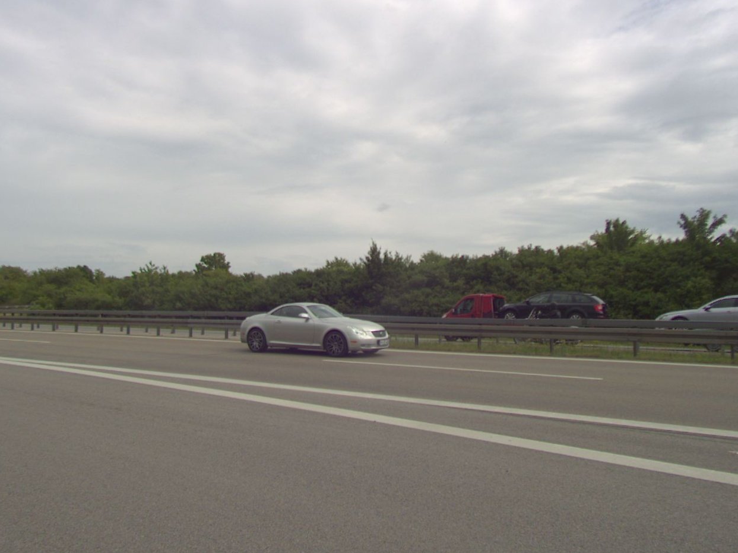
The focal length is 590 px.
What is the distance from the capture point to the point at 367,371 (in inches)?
473

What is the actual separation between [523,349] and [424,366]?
195 inches

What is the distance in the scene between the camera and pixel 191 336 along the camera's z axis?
56.5 feet

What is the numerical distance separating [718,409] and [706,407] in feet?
0.47

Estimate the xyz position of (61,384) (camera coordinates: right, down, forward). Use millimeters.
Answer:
(-5406, 1844, 9992)

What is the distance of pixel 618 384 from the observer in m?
10.2

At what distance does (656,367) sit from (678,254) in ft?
78.1

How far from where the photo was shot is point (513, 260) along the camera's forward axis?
135ft

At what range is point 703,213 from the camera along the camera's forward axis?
35345 mm

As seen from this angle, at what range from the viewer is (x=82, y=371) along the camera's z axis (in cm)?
1171

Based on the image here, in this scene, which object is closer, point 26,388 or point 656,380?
point 26,388

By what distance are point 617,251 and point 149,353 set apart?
3034 centimetres

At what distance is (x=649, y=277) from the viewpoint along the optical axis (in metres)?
34.1

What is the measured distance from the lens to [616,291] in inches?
1336

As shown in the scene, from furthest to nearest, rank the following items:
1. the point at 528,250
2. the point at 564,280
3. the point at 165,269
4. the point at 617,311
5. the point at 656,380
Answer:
the point at 165,269 > the point at 528,250 > the point at 564,280 > the point at 617,311 > the point at 656,380

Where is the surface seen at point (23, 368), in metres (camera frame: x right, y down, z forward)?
(-7.55, 1.95, 12.36)

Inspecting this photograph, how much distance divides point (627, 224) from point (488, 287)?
9205 millimetres

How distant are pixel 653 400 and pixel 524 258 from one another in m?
32.1

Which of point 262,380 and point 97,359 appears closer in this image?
point 262,380

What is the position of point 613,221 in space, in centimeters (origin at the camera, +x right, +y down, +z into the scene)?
(1494, -331, 3785)

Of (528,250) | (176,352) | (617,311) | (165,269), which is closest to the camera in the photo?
(176,352)

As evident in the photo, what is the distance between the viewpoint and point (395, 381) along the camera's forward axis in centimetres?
1025

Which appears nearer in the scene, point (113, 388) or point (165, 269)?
point (113, 388)
